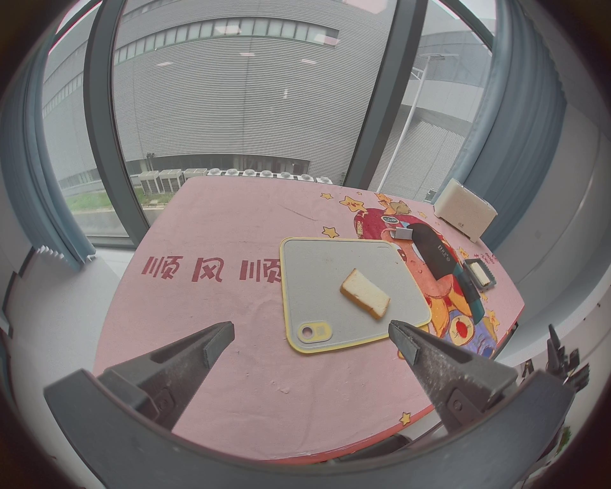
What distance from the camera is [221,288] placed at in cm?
21.8

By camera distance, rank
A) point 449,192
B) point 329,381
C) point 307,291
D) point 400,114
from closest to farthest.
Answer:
point 329,381
point 307,291
point 449,192
point 400,114

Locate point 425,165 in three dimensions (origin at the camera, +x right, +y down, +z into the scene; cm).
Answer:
(73.9, -48.9, 82.8)

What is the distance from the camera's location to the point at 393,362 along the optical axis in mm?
184

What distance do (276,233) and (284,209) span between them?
8.8 cm

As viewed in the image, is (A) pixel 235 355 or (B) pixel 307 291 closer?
(A) pixel 235 355

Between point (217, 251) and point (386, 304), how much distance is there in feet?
0.935

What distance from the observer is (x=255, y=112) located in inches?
25.34

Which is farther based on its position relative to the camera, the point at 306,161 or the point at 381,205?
the point at 306,161

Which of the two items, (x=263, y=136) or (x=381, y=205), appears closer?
(x=381, y=205)

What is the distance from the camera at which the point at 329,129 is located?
0.750 metres

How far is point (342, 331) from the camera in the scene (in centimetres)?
20.4

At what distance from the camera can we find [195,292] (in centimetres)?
20.4

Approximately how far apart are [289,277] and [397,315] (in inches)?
7.27

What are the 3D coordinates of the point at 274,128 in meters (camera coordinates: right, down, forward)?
(-0.154, -0.577, 0.716)

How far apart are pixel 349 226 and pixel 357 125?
0.710m

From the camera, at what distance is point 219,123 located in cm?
64.9

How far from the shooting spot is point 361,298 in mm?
232

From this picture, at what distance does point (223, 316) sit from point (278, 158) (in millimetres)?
865

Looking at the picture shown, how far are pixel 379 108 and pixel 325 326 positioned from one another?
0.905 m

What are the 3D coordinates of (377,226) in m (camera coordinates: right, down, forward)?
(0.188, -0.048, 0.410)

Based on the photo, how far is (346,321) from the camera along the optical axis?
8.52 inches

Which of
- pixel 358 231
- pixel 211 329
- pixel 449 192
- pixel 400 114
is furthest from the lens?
pixel 400 114
